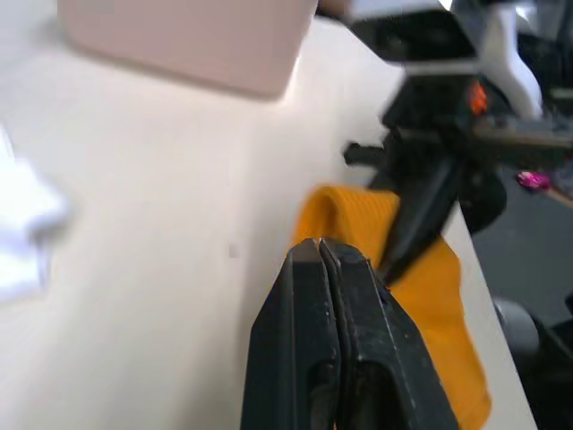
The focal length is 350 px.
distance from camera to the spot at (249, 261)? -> about 0.208m
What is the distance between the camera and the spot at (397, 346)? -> about 0.059m
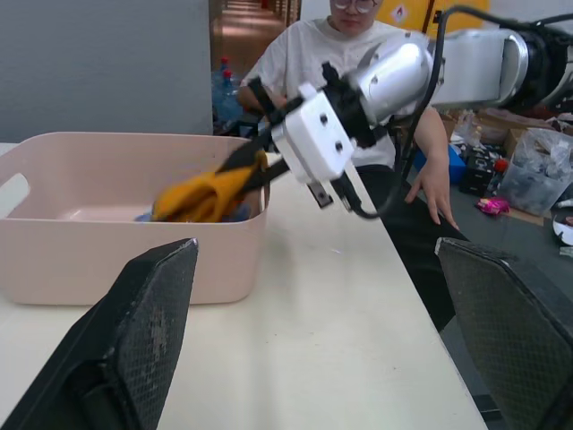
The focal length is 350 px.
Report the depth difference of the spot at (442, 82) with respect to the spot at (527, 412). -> about 0.204m
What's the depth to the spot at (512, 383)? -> about 0.070m
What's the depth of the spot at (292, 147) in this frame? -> about 0.215m
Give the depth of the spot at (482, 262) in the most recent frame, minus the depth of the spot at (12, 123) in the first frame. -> -0.170m
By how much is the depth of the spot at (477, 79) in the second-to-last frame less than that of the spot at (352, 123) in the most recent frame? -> 0.109m
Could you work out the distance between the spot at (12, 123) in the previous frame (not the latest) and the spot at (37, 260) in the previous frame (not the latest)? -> about 0.133m
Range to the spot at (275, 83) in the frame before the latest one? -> about 0.323m
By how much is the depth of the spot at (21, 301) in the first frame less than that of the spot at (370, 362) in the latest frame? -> 0.113m
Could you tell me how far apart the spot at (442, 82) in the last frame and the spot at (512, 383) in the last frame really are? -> about 0.253m
